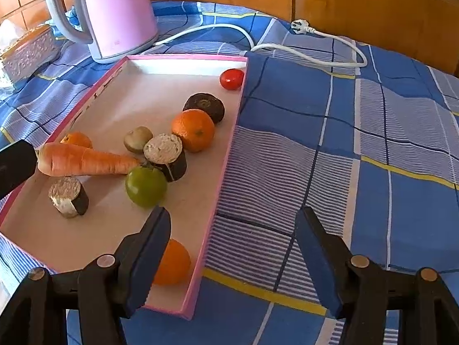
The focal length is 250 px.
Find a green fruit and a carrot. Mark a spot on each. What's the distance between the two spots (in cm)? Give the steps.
Green fruit: pixel (145, 183), depth ≈ 18.0 cm
Carrot: pixel (58, 159), depth ≈ 17.3 cm
Offset across the image ≈ 8.0 cm
Depth offset = 18.0 - 17.3 = 0.7 cm
Distance = √(offset across the image² + depth offset²) = √(8.0² + 0.7²) = 8.0 cm
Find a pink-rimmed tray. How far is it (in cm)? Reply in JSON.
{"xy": [145, 90], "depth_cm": 31.5}
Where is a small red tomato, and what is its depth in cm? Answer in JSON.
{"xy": [231, 79], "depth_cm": 29.6}
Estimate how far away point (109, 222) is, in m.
0.182
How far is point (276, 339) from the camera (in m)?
0.120
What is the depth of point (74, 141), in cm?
20.7
